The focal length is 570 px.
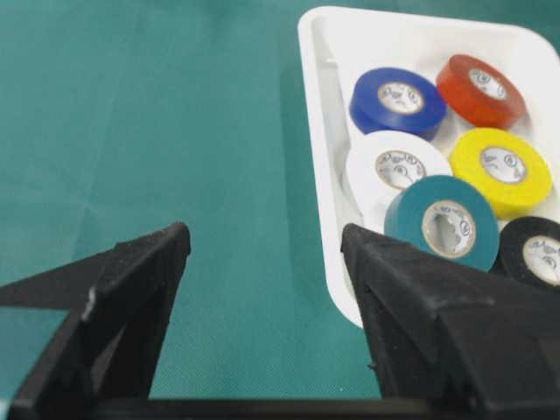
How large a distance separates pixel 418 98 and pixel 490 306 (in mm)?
381

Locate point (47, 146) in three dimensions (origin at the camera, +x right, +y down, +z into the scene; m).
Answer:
(-0.158, -0.050, 0.393)

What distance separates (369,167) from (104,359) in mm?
300

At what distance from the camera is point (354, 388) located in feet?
1.044

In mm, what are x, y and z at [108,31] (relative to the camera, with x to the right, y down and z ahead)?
(-141, -156, 475)

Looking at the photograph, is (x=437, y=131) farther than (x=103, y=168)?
Yes

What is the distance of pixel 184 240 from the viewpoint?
0.151m

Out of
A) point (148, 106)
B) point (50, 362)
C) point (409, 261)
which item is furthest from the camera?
point (148, 106)

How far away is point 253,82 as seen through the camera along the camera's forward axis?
1.517ft

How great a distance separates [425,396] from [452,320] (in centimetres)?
3.4

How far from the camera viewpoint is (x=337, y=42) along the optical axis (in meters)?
0.478

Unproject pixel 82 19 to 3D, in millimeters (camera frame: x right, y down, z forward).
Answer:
(-164, -168, 480)

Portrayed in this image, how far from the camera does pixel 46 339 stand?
0.262 feet

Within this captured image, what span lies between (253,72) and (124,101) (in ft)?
0.357

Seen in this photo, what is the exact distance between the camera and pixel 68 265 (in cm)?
11.1

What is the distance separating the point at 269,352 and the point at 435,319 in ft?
0.795

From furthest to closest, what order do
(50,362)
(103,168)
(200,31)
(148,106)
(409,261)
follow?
(200,31) > (148,106) > (103,168) > (409,261) > (50,362)

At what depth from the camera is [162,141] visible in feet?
1.348

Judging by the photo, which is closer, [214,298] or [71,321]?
[71,321]

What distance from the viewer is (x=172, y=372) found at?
310 millimetres

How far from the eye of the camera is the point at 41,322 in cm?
8.4

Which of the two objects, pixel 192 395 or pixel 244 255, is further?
pixel 244 255

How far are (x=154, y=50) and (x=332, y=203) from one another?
22.4 centimetres
